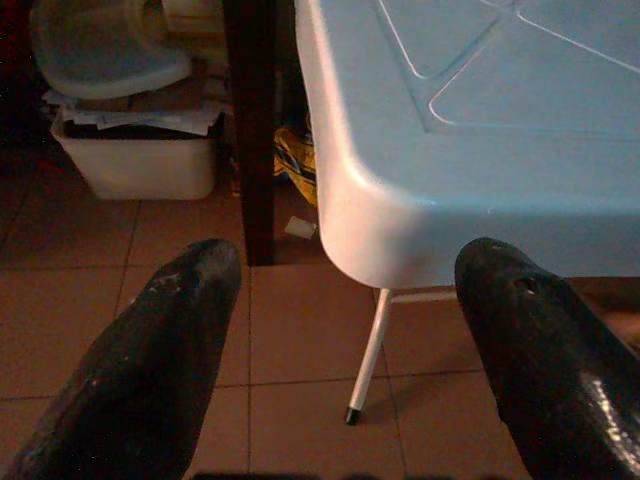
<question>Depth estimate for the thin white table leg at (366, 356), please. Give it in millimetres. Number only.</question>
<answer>740</answer>
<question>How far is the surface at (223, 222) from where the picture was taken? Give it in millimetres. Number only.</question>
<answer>910</answer>
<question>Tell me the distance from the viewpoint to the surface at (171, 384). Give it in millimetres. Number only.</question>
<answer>63</answer>
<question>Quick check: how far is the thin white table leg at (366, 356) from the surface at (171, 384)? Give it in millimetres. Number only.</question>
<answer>711</answer>
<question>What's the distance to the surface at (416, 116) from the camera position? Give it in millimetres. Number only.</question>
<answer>135</answer>
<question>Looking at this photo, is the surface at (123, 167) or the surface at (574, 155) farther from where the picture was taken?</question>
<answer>surface at (123, 167)</answer>
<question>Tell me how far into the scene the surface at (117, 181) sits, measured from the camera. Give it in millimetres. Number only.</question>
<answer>900</answer>
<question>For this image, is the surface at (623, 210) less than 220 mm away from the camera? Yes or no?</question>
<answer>Yes</answer>
